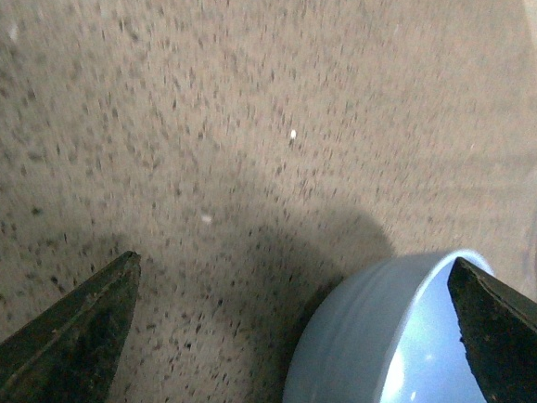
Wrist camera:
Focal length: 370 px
Seen from the wrist camera, the blue bowl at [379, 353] is offset from the fingertips by 0.025m to the right.
The image puts the blue bowl at a depth of 0.105m.
In the tool frame, the up-or-down offset from the tool line to the blue bowl is 0.024m down.
